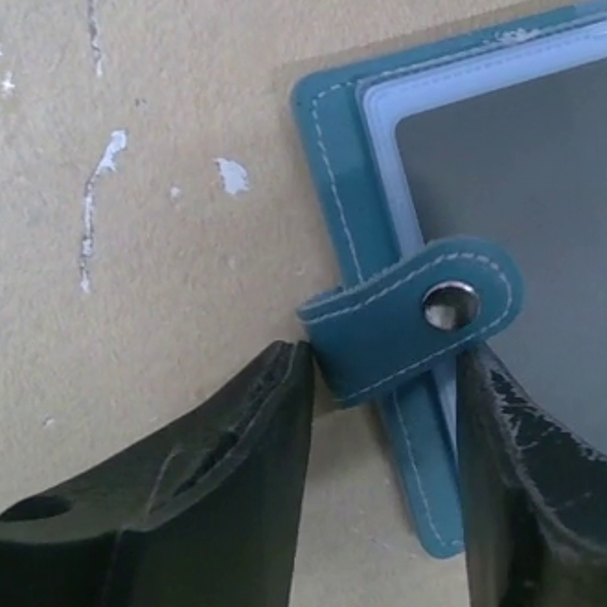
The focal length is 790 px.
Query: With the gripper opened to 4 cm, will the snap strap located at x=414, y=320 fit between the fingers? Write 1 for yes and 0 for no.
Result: 1
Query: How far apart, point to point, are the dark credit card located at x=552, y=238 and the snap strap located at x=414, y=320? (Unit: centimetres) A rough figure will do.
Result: about 5 cm
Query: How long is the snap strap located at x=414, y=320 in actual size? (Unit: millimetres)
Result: about 37 mm
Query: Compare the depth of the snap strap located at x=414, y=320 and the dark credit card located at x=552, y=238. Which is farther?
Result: the dark credit card
